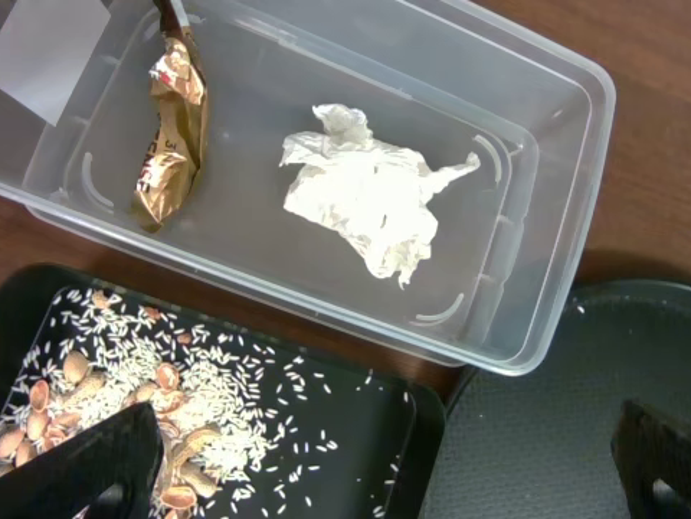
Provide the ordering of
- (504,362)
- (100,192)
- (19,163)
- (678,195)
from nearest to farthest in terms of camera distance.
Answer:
1. (504,362)
2. (19,163)
3. (100,192)
4. (678,195)

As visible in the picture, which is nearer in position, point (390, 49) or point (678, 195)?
point (390, 49)

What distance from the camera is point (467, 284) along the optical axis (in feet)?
1.11

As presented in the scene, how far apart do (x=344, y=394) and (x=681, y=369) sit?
0.883ft

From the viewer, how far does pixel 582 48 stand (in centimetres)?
38.0

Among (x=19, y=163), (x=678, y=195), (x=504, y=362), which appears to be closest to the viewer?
(x=504, y=362)

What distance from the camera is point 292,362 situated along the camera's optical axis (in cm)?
32.6

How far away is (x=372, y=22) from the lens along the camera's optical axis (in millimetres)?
299

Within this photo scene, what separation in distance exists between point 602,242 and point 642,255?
0.04 metres

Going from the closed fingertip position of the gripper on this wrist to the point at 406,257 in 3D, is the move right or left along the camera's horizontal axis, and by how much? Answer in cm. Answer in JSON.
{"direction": "right", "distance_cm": 3.4}

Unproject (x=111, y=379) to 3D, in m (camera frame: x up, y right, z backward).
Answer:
(-0.077, -0.149, -0.315)

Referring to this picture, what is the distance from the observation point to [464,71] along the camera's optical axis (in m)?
0.31

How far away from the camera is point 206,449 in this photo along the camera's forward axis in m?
0.31

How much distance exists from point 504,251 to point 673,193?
0.17m

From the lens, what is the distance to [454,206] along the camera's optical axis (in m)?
0.35

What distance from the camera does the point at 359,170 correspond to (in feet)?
0.97

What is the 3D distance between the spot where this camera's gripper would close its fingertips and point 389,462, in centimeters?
25.2

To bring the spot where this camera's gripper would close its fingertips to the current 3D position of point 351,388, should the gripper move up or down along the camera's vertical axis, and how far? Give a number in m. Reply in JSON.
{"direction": "down", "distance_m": 0.056}

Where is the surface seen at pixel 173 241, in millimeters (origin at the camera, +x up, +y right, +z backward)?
(12, -115, -328)

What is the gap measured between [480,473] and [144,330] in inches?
9.90

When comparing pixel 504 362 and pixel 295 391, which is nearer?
pixel 504 362

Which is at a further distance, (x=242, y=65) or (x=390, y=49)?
(x=242, y=65)

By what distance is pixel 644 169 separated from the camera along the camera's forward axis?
0.37 metres

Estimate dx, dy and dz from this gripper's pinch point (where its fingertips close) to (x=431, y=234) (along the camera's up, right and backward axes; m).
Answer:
(0.051, 0.050, -0.220)

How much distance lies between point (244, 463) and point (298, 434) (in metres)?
0.04

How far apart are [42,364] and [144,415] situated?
26.8 cm

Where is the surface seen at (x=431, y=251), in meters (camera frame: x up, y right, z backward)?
(0.006, 0.063, -0.339)
